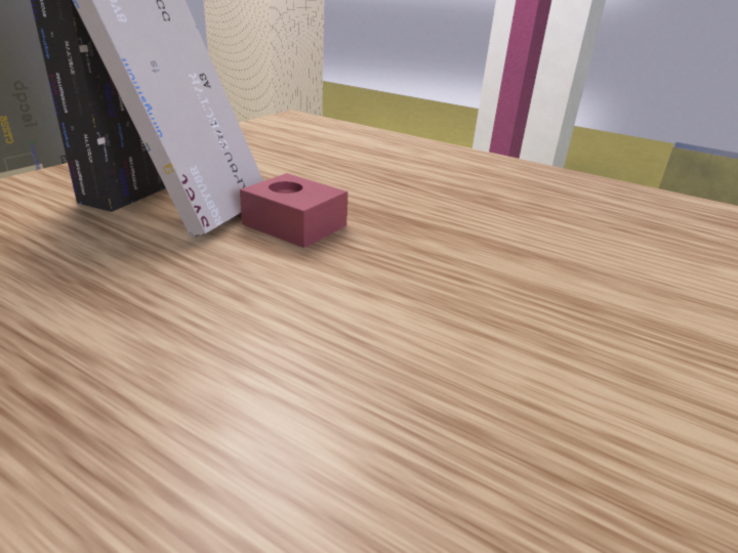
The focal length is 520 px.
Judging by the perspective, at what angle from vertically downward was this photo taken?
60 deg

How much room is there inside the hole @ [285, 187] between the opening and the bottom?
7 mm

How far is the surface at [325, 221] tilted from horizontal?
90 deg

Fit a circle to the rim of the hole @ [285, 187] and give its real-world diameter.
27 mm

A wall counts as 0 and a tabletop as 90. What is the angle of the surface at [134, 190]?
0 deg

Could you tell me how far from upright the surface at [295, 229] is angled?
0 deg

